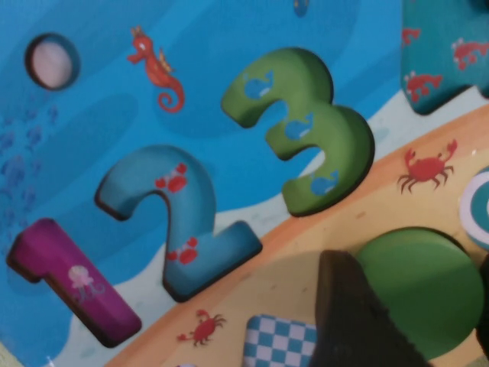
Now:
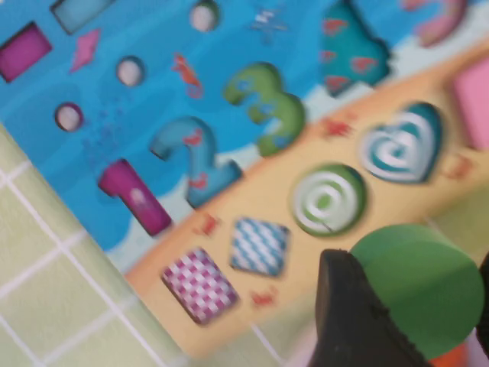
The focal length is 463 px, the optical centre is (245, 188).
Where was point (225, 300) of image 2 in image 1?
out of view
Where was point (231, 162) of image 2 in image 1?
[242, 223]
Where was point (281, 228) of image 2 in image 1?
hidden
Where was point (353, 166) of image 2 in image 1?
[450, 232]
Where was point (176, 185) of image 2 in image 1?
[144, 262]
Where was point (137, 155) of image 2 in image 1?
[76, 210]
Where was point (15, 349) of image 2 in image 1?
out of view
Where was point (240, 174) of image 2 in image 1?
[254, 245]
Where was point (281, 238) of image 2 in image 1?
hidden
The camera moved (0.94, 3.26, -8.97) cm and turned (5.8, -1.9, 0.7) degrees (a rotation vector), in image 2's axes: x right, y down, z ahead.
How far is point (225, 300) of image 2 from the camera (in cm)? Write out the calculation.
Match in image 1: out of view, so can't triangulate
Depth: about 22.1 cm
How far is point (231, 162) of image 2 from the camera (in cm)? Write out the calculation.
Match in image 1: (242, 223)
Lens distortion: small
With the camera's turn undone = (242, 223) rotated by (-5.8, 1.9, -0.7) degrees = (258, 271)
Disparity in y = 271 - 162 = 109 px
Pixels from centre = 271 - 188 = 83 px
Depth = (focal length * move down - pixels from centre * move ahead) / disparity = (463 * 3.26 - 83 * (-8.97)) / 109 = (1509.38 - (-744.51)) / 109 = 2253.89 / 109 = 20.7 cm
